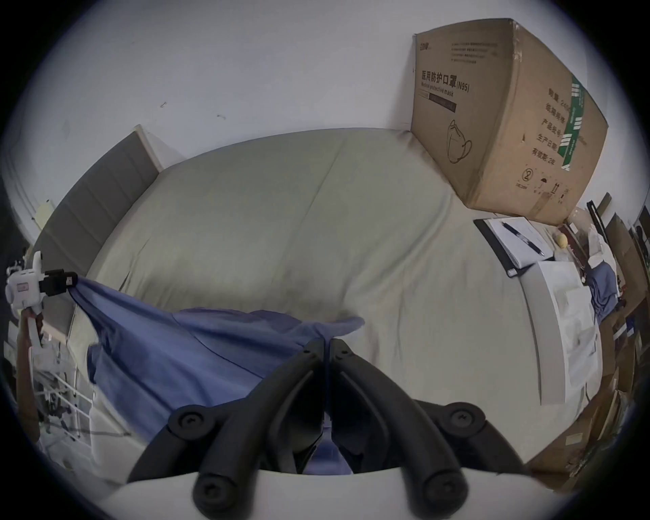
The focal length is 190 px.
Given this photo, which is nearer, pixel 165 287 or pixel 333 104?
pixel 165 287

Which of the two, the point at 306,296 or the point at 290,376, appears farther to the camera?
the point at 306,296

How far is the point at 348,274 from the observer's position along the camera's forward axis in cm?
30.9

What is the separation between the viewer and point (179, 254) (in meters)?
0.378

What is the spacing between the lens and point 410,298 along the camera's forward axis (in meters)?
0.275

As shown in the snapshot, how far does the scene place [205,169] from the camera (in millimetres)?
661

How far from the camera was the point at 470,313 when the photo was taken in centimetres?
24.6

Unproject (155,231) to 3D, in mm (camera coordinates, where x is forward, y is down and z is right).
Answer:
(455, -93, -539)

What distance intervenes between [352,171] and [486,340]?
496mm

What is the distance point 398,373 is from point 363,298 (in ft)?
0.397

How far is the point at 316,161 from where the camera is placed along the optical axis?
548 mm

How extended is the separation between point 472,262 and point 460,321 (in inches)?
4.98

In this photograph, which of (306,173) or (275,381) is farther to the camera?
(306,173)

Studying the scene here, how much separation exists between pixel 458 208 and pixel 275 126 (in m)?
0.858

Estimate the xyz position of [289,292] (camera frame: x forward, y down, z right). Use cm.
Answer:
(30.1, 5.1, -5.5)

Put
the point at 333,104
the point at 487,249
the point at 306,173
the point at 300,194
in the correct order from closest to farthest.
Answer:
the point at 487,249 < the point at 300,194 < the point at 306,173 < the point at 333,104

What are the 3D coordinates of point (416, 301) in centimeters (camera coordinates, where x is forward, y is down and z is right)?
(27.2, 6.3, 14.2)

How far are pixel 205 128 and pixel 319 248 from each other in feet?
3.290

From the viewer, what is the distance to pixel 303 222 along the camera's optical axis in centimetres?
39.0

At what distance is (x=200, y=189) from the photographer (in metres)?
0.555

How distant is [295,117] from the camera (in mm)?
734

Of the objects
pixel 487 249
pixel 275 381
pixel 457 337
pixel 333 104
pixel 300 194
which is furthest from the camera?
pixel 333 104

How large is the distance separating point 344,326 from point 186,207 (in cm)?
59.3
